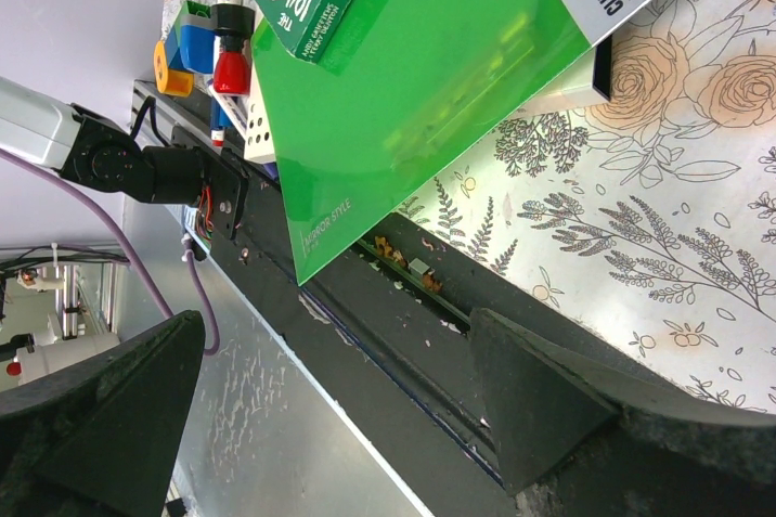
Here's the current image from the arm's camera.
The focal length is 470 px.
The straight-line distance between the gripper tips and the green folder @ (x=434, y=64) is 0.176 m.
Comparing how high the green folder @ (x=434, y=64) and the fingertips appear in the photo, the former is higher.
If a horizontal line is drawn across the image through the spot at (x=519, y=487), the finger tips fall above it.
